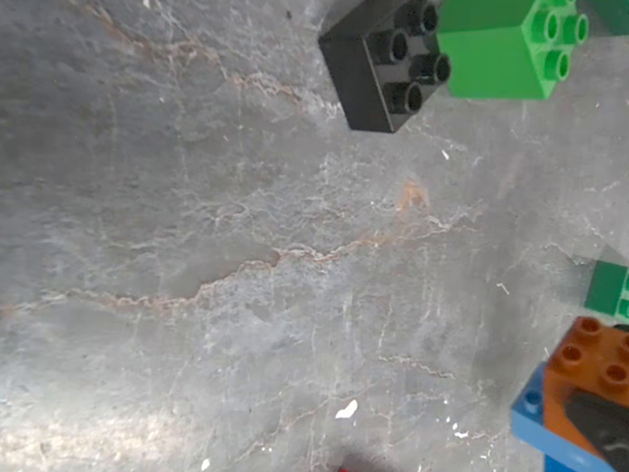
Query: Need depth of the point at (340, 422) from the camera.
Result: About 20.6 cm
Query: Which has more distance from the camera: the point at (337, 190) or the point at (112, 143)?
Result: The point at (337, 190)
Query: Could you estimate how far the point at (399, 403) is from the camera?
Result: About 23.2 cm
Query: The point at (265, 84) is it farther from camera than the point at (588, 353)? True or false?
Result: False
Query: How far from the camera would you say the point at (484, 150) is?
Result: About 24.1 cm
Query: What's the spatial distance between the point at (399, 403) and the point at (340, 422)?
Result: About 3.7 cm
